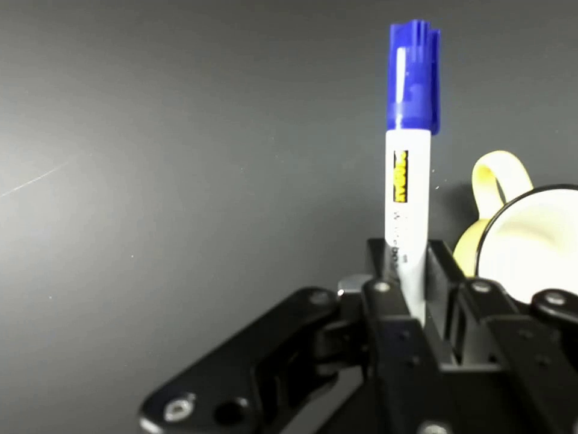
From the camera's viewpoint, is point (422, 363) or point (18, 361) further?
point (18, 361)

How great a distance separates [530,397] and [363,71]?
30.1 cm

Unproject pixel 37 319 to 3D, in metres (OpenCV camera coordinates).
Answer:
(-0.191, 0.078, 0.356)

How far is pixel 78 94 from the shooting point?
14.61 inches

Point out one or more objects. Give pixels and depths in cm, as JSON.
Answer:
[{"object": "marker", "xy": [407, 166], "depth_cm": 15.1}]

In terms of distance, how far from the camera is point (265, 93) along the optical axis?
0.349 meters

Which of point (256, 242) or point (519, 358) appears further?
point (256, 242)

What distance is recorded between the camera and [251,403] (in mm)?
86

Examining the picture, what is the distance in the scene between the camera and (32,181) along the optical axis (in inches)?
14.51

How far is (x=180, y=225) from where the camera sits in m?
0.347

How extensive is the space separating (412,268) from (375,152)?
0.628 feet

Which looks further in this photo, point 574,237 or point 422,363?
point 574,237

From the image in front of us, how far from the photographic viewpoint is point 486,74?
0.325 m

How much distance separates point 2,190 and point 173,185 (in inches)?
5.41

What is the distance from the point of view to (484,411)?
0.081 m

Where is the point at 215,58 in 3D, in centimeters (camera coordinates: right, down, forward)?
(-5.8, -12.5, 35.8)

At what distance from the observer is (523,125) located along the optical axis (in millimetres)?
317

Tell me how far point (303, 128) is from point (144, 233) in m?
0.146
